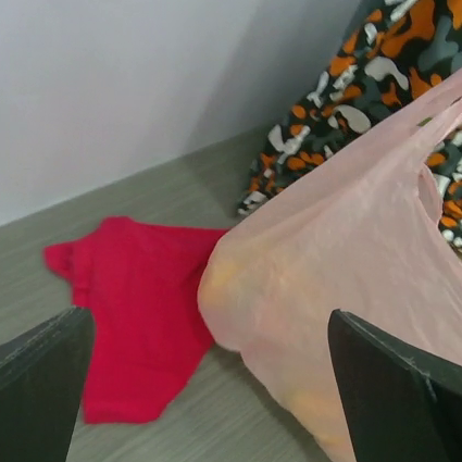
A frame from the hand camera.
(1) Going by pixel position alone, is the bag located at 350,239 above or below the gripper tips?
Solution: above
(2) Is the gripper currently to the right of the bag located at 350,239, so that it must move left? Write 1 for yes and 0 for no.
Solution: 0
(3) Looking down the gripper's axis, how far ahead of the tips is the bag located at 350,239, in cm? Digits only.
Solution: 13.2
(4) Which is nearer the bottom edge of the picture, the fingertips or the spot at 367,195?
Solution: the fingertips
